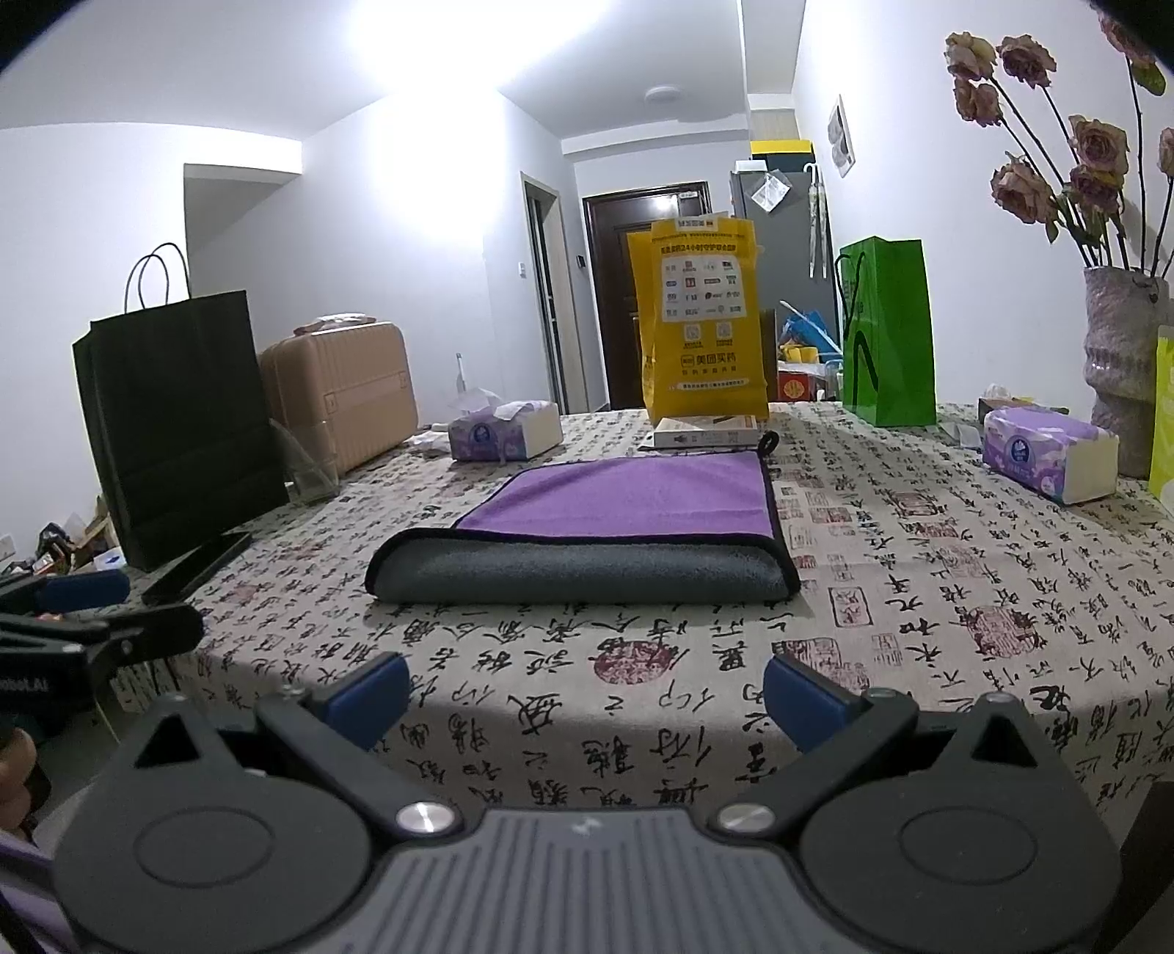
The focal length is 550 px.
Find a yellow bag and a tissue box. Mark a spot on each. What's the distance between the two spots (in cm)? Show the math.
Yellow bag: at (690, 266), depth ≈ 67.1 cm
Tissue box: at (523, 428), depth ≈ 70.1 cm
Difference in the image plane ≈ 31.7 cm
Depth difference = 70.1 - 67.1 = 3.0 cm
Total distance = sqrt(difference in the image plane^2 + depth difference^2) = sqrt(31.7^2 + 3.0^2) = 31.8 cm
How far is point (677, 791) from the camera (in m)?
0.23
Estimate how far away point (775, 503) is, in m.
0.46
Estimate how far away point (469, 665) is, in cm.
29.3
